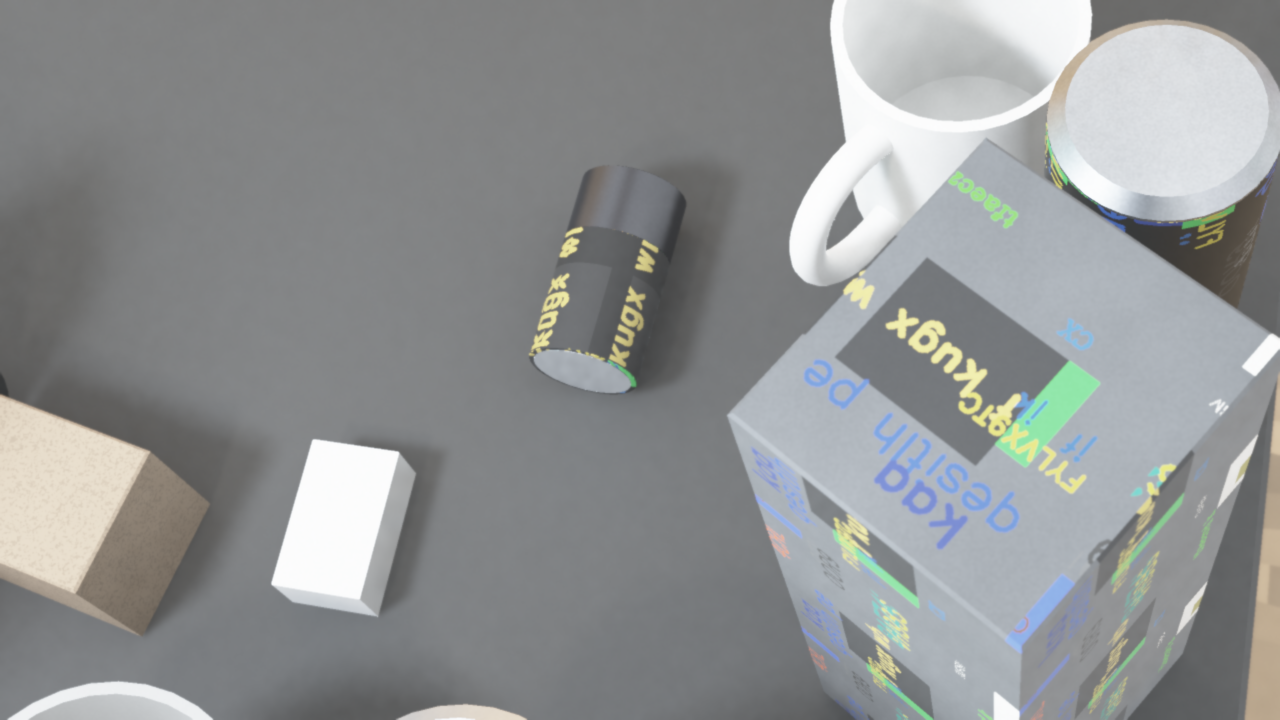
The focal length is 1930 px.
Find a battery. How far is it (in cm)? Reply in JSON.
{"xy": [608, 280], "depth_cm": 56.1}
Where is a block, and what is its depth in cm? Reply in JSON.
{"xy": [344, 527], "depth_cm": 56.0}
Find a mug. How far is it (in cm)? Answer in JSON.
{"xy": [933, 82], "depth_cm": 60.1}
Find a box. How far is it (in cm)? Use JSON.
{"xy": [1005, 459], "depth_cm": 33.1}
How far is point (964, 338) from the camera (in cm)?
34.1
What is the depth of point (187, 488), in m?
0.574
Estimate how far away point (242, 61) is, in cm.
65.4
